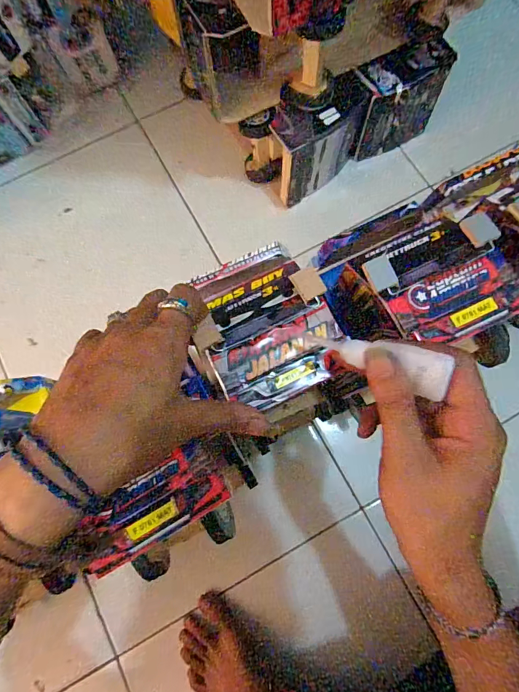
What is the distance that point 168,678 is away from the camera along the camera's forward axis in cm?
52.1

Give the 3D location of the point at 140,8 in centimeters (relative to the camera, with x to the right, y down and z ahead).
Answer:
(-19.4, -55.0, 61.5)

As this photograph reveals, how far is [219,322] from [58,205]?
0.563 m

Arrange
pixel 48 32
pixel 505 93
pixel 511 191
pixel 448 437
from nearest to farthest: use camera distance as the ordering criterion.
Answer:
pixel 448 437
pixel 511 191
pixel 48 32
pixel 505 93

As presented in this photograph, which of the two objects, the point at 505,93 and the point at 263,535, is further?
the point at 505,93

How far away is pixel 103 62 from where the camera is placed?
657 millimetres

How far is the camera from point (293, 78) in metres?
0.531

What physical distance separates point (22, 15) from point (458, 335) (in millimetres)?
743

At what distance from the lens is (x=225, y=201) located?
2.185 feet

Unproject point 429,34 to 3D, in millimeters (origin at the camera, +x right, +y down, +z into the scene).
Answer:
(249, -457, 554)

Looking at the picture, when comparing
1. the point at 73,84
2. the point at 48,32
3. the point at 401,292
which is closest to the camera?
the point at 401,292

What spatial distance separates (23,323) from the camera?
0.630m

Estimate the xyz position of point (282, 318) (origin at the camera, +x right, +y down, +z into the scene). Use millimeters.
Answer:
(18, -21, 287)

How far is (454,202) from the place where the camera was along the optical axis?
385 mm

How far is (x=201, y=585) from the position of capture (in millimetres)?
536

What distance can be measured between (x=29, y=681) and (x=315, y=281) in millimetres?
653

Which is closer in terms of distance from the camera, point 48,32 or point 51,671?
point 51,671

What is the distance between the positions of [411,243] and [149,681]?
63.7 cm

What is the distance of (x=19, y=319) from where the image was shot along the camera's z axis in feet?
2.067

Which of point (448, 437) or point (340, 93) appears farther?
point (340, 93)

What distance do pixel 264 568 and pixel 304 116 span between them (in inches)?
26.08

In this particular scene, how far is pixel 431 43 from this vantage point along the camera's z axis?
559mm

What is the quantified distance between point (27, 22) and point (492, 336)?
2.501ft
